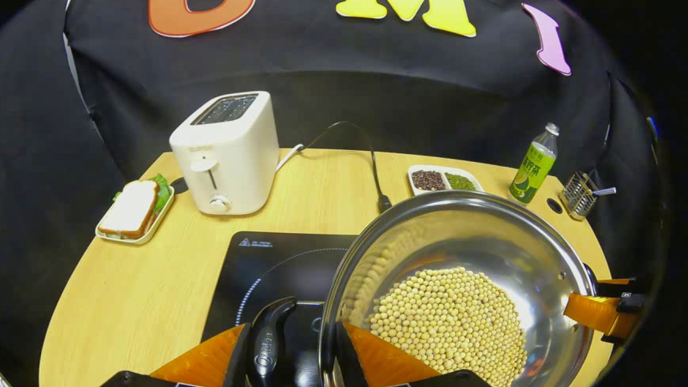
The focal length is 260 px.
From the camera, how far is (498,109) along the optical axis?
0.557 m

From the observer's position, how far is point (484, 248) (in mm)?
222

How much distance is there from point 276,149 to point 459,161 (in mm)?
405

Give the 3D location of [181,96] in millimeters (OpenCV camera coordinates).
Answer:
(-363, -274, 464)

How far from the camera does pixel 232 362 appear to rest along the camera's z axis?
0.080 m

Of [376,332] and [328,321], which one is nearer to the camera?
[328,321]

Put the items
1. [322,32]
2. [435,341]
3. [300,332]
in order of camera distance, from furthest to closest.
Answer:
[322,32] → [300,332] → [435,341]

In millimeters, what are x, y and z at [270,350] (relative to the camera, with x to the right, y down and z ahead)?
(-36, 95, 107)

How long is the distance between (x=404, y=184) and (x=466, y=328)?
325 mm

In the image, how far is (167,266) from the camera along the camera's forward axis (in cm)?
26.9

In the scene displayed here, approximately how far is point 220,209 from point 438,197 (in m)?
0.286

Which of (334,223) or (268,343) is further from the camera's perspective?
(334,223)

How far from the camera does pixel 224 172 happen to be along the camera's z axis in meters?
0.300

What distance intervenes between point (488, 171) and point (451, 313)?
1.472 feet

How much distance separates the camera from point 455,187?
17.36 inches

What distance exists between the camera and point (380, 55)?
469mm

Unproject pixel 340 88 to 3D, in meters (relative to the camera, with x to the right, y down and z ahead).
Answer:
(0.000, -0.264, 0.514)

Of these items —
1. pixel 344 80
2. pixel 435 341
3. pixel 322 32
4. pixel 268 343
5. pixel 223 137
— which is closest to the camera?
pixel 268 343

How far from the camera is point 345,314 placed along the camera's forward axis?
148mm

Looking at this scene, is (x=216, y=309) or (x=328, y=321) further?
(x=216, y=309)

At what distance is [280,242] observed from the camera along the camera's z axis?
0.913ft

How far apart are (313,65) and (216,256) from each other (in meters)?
0.457

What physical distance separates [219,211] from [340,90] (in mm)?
382
